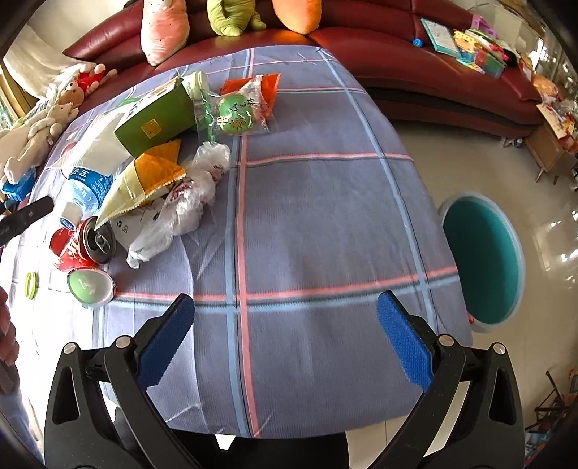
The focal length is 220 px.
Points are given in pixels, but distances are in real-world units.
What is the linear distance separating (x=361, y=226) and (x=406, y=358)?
0.145 m

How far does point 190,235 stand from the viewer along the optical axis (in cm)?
20.7

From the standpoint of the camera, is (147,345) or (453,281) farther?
(453,281)

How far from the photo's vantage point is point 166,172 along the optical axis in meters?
0.181

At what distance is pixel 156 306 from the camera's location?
178mm

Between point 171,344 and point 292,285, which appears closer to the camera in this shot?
point 171,344

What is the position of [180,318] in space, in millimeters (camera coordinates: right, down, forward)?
(-48, 39, 89)

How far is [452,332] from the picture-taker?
0.150m

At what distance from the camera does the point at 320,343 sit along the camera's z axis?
0.525ft

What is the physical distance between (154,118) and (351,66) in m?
0.693

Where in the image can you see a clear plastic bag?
(188,202)

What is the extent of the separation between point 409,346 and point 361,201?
0.540 ft

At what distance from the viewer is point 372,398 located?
0.136 metres

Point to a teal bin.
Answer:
(481,260)

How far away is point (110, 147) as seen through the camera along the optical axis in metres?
0.201

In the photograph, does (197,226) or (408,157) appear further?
(408,157)

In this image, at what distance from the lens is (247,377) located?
15.1 centimetres

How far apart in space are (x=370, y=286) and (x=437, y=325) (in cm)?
7.8

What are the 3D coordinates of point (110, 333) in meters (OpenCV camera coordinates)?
(-0.184, 0.106, 0.163)

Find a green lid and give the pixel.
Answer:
(31,285)
